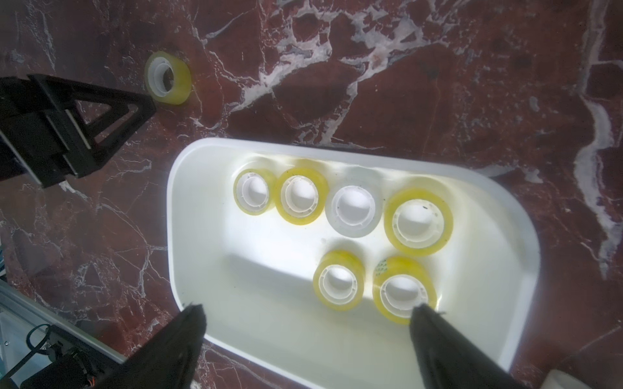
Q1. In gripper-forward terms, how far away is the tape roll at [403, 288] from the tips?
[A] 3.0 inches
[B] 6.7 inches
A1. [A] 3.0 inches

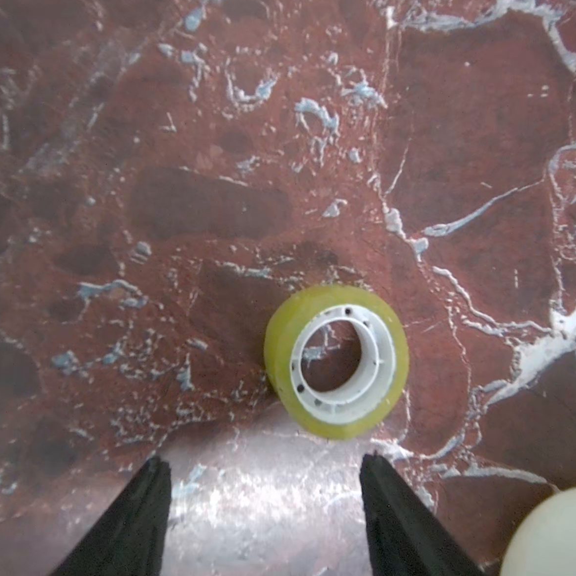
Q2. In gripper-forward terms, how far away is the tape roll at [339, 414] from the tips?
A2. 0.6 inches

